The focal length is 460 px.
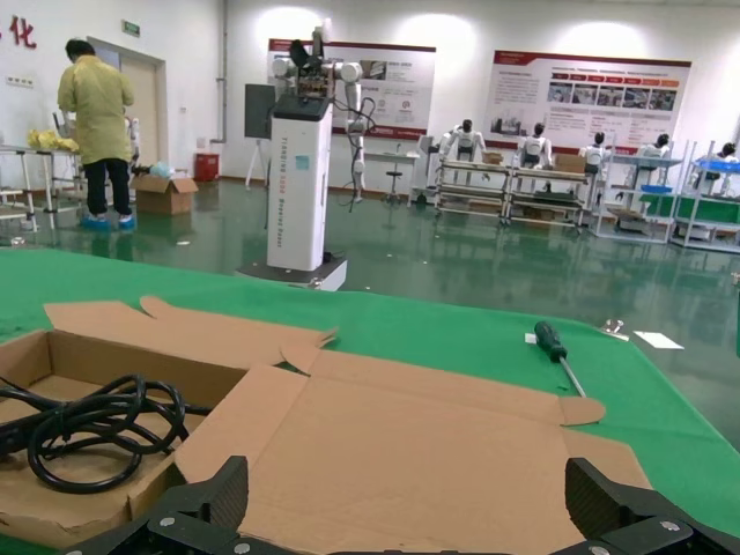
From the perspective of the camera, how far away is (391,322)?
0.719m

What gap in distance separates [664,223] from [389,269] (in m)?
4.194

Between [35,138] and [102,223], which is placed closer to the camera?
[35,138]

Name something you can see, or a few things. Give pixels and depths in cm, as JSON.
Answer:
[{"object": "screwdriver", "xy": [557, 353], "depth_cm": 62.1}]

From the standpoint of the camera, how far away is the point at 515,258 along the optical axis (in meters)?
4.422

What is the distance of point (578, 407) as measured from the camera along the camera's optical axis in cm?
41.4

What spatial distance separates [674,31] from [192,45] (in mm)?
6501

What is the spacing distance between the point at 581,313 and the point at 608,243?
8.750 ft

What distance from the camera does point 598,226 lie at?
576.1 cm

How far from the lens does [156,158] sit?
6.431m

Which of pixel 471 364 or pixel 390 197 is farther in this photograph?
pixel 390 197

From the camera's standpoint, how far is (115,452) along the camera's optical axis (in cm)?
38.0

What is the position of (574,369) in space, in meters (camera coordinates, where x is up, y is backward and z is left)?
(-0.120, -0.606, -0.271)

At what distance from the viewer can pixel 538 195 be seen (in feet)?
19.862

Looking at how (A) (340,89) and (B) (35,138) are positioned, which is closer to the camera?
(A) (340,89)

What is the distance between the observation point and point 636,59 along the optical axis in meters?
5.927

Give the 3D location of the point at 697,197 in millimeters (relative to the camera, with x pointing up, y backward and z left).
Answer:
(936, -5043, -3662)

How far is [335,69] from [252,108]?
14.687 feet
